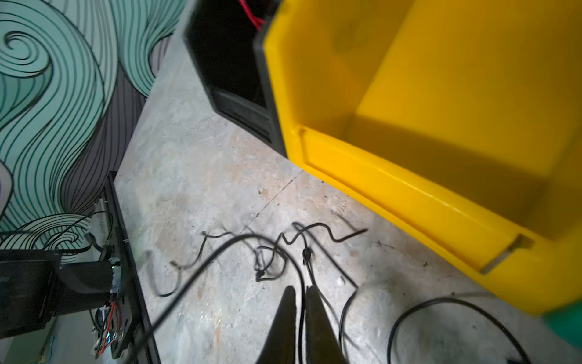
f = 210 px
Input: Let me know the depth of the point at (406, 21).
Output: 0.131 metres
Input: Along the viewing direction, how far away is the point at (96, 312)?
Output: 0.369 metres
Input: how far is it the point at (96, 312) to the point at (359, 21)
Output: 0.537 metres
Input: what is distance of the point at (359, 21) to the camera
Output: 0.108 metres
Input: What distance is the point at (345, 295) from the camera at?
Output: 0.127 metres
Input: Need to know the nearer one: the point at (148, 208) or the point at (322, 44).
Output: the point at (322, 44)
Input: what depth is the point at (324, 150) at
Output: 0.106 metres
